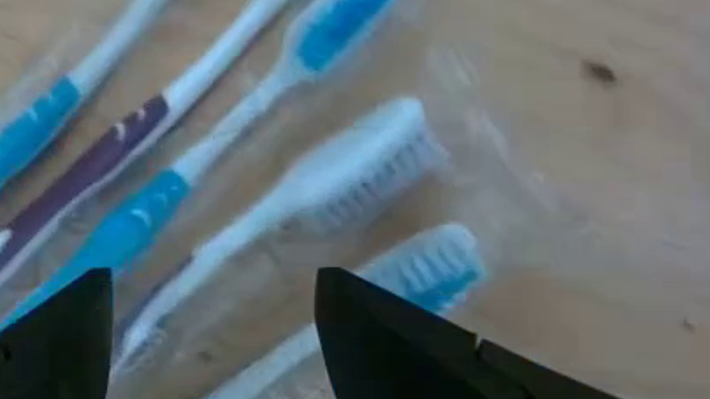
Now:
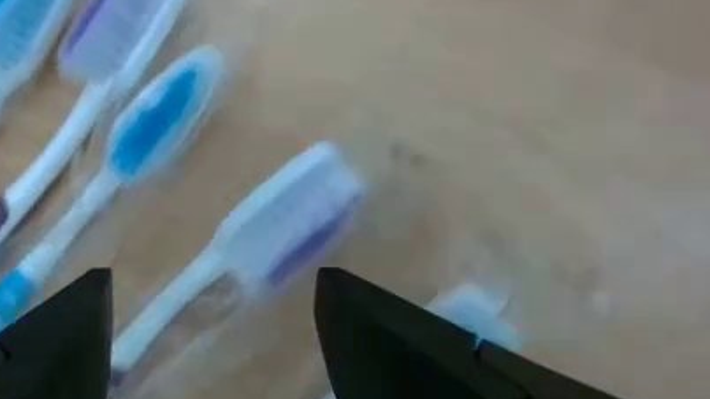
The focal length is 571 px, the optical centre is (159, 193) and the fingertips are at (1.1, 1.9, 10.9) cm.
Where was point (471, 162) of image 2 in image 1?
[674, 81]
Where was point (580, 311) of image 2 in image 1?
out of view
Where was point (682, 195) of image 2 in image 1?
out of view
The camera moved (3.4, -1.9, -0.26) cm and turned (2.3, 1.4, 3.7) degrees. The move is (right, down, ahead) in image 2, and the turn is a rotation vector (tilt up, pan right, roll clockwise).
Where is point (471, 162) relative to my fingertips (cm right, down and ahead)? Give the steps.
In image 1: (674, 81)
Lens distortion: small
With the camera's turn undone = (674, 81) rotated by (-2.3, -1.4, -3.7) degrees = (638, 75)
Shift in x = 638 − 471 = 167 px
Pixels from centre = 638 − 159 = 479 px
Depth = (focal length × move right − pixels from centre × move ahead) ÷ shift = (571 × 3.4 − 479 × (-0.26)) ÷ 167 = (1941.4 − (-124.54)) ÷ 167 = 2065.94 ÷ 167 = 12.4 cm
Right of the camera = (x − centre x) × depth ÷ focal length = (471 − 159) × 12.4 ÷ 571 = 6.8 cm
Down from the camera = (y − centre y) × depth ÷ focal length = (162 − 193) × 12.4 ÷ 571 = -0.7 cm
Offset = (right, down, depth) − fingertips = (6.8, -0.7, 12.4) − (1.1, 1.9, 10.9) = (5.7, -2.6, 1.5) cm
Between the fingers? no
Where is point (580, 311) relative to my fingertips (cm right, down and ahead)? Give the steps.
In image 1: out of view, so can't triangulate
Estimated depth ≈ 11.2 cm
Right of the camera ≈ 8.4 cm
Down from the camera ≈ 2.4 cm
Offset = (right, down, depth) − fingertips = (8.4, 2.4, 11.2) − (1.1, 1.9, 10.9) = (7.3, 0.5, 0.3) cm
Between the fingers? no
